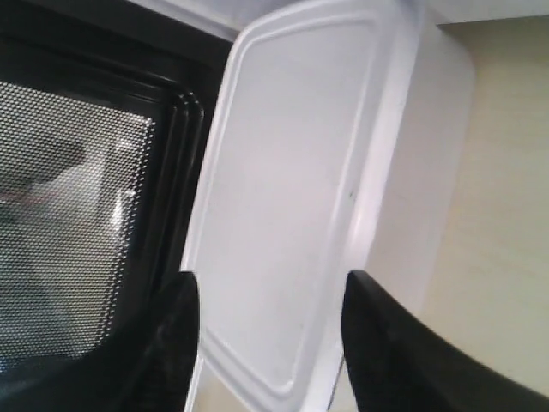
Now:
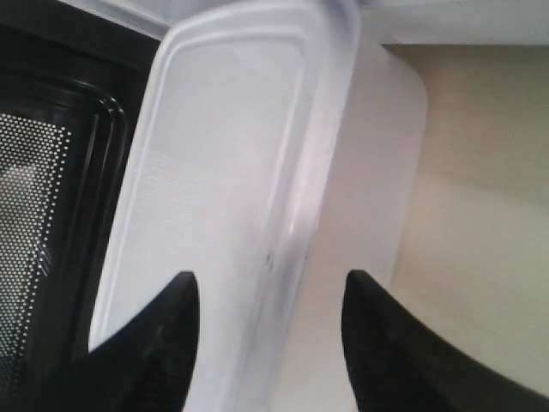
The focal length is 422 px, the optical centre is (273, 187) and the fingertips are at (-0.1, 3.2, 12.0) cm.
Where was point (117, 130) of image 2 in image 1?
[192, 120]
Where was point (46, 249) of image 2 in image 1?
[130, 241]
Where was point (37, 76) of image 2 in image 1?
[126, 72]
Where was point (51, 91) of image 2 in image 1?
[135, 85]
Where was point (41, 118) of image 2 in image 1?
[128, 109]
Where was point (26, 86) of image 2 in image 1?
[116, 80]
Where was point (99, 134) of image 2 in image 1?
[177, 124]
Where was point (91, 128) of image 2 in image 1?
[170, 119]
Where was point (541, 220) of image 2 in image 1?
out of view
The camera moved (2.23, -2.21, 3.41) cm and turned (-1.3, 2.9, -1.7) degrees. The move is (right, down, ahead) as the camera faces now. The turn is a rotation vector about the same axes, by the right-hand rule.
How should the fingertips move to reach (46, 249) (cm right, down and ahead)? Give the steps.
Same point in image 1: (130, 241)
Lens distortion: small
Corrected for the turn = (130, 241) rotated by (1.3, -2.9, 1.7) degrees = (105, 228)
Disparity in x = 105 − 46 = 59 px
Pixels from centre = 105 − 273 = -168 px
Depth = (focal length × move right − pixels from centre × move ahead) / disparity = (422 × 2.23 − (-168) × 3.41) / 59 = (941.06 − (-572.88)) / 59 = 1513.94 / 59 = 25.7 cm
Right of the camera ≈ -13.7 cm
Down from the camera ≈ 3.7 cm
From the fingertips = (right, down, depth) − fingertips = (-13.7, 3.7, 25.7) − (-0.1, 3.2, 12.0) = (-13.6, 0.5, 13.7) cm
Is that point where the fingertips would close? no
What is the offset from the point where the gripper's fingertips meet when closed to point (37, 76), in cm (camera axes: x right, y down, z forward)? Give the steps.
Same point in image 1: (126, 72)
Lens distortion: small
Corrected for the turn = (126, 72) rotated by (1.3, -2.9, 1.7) degrees = (104, 55)
Disparity in x = 104 − 37 = 67 px
Pixels from centre = 104 − 273 = -169 px
Depth = (focal length × move right − pixels from centre × move ahead) / disparity = (422 × 2.23 − (-169) × 3.41) / 67 = (941.06 − (-576.29)) / 67 = 1517.35 / 67 = 22.6 cm
Right of the camera ≈ -12.4 cm
Down from the camera ≈ -5.9 cm
From the fingertips = (right, down, depth) − fingertips = (-12.4, -5.9, 22.6) − (-0.1, 3.2, 12.0) = (-12.3, -9.1, 10.6) cm
Is that point where the fingertips would close? no
